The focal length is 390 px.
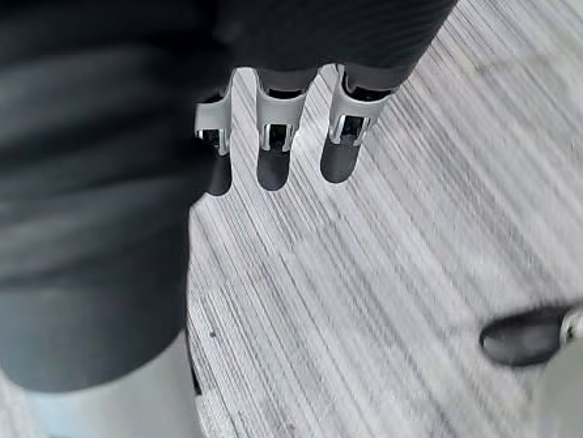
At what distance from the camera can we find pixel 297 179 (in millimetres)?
620

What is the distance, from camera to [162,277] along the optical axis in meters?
0.069

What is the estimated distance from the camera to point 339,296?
22.80 inches

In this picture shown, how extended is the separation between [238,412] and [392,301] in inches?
10.98

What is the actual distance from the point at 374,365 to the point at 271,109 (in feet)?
1.617

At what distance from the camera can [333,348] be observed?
1.868 ft

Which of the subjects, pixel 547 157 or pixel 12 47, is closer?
pixel 12 47

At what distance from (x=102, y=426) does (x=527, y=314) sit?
571 mm

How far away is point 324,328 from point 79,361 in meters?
0.536

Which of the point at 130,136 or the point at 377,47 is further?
the point at 377,47

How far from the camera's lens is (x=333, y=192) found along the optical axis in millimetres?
607

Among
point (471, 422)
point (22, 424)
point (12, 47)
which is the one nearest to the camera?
point (12, 47)

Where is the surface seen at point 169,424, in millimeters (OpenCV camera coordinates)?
(-24, 41, 77)

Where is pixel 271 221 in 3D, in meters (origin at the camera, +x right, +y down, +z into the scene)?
(-0.032, 0.004, 0.616)

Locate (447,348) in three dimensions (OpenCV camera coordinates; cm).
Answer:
(20.0, 16.8, 54.3)

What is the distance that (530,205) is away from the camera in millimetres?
551

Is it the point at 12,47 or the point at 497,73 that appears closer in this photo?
the point at 12,47

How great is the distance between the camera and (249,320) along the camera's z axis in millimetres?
601

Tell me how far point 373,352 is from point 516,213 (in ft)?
0.855

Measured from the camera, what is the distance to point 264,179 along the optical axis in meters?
0.175

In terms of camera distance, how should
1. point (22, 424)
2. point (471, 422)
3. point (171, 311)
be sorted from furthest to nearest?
point (22, 424), point (471, 422), point (171, 311)

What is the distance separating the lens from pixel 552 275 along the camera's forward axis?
0.532 m

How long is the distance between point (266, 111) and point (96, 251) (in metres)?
0.098
